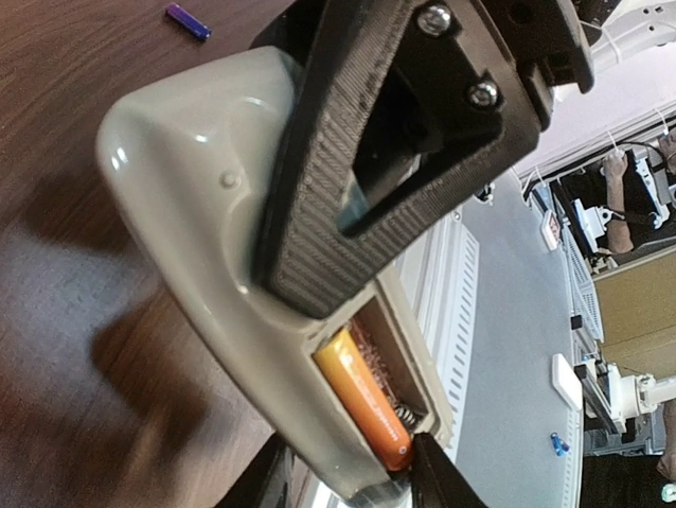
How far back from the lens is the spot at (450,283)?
approx. 33.1 centimeters
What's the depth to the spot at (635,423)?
approx. 235.8 centimeters
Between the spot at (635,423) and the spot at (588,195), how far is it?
approx. 293.3 centimeters
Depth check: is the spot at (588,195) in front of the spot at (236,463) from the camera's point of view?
nope
